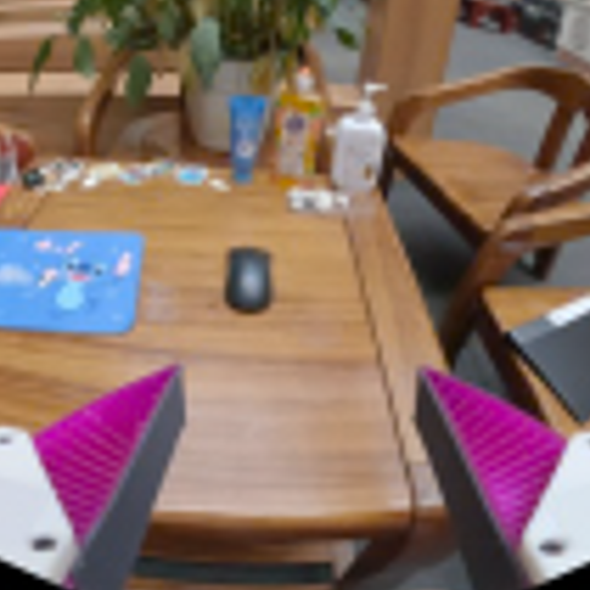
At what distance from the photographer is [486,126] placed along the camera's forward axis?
3.002 m

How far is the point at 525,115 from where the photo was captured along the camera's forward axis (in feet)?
11.010

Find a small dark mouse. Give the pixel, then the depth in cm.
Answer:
[250, 283], 62.8 cm

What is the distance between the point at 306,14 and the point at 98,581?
1.246 metres

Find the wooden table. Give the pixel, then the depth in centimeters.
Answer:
(233, 413), 51.0 centimeters

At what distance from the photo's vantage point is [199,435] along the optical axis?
0.482 metres

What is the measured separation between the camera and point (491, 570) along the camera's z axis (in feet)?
0.272

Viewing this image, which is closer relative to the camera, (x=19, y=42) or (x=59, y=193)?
(x=59, y=193)

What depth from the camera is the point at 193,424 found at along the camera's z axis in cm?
49.2

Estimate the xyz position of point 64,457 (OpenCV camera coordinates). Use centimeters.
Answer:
(-5.5, 4.2, 10.6)

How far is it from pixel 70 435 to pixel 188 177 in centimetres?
80.3

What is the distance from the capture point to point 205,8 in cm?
101.8

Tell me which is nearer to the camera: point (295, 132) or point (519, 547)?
point (519, 547)

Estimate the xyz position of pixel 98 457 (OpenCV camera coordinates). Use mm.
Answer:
(-47, 42, 109)

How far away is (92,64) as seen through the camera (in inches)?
47.99

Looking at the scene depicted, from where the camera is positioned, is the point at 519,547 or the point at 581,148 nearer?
the point at 519,547

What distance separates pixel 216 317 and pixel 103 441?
50.0 centimetres

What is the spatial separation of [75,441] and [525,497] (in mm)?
106

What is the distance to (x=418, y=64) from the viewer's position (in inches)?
70.06
